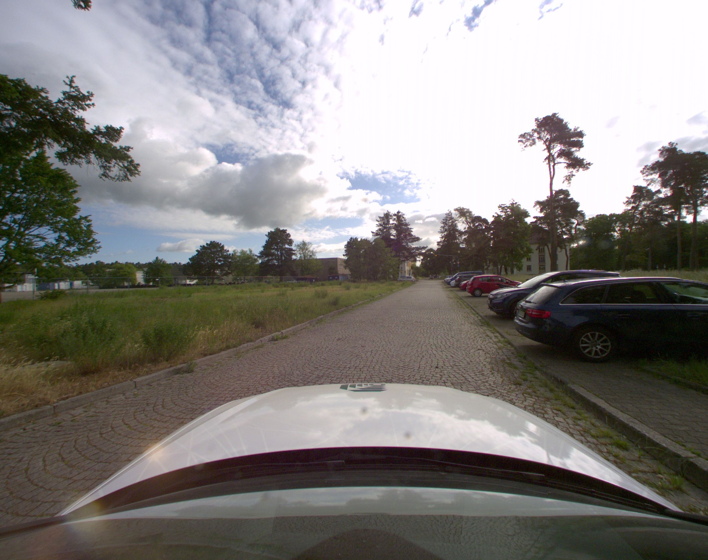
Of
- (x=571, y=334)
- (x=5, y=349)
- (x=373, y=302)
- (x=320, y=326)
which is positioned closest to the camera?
(x=571, y=334)

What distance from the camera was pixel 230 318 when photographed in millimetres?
8778

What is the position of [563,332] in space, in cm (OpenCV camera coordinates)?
(376, 94, 494)

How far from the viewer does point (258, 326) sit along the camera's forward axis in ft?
28.6

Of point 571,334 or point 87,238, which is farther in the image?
point 87,238

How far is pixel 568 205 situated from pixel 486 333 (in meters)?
59.2

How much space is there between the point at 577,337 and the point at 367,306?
10.6 metres

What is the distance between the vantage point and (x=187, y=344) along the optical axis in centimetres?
574

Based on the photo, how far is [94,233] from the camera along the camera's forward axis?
23.6 m

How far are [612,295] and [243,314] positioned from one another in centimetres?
959

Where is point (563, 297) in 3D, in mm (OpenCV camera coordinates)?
(3878, 320, 5086)

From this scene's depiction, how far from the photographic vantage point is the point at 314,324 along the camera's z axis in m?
9.87

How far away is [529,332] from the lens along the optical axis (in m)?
5.28

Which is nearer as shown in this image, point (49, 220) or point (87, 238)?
point (49, 220)

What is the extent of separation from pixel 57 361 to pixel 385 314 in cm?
876

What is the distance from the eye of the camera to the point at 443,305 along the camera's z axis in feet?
45.2

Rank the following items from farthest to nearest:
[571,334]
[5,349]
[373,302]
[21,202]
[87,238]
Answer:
1. [87,238]
2. [21,202]
3. [373,302]
4. [5,349]
5. [571,334]

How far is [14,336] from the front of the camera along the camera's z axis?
6.41 m

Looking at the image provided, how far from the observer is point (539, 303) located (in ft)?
16.9

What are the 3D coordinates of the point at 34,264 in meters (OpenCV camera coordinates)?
(-22.48, -1.05, 20.02)

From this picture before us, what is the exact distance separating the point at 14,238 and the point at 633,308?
3250 centimetres

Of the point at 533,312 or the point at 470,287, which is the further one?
the point at 470,287

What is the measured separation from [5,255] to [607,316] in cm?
3153
